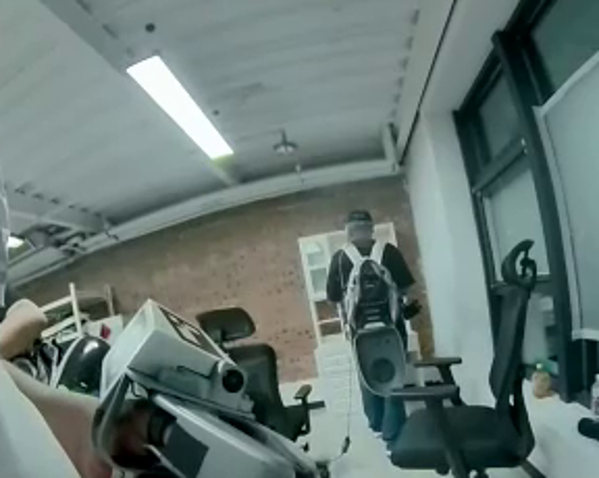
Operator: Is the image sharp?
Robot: No, the image looks soft and a bit blurry.
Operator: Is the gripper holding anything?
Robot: No object can be clearly seen held in a gripper.
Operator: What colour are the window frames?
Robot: Black
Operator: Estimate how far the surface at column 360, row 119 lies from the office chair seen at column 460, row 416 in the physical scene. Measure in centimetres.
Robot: 271 cm
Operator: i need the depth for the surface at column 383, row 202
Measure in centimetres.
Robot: 346 cm
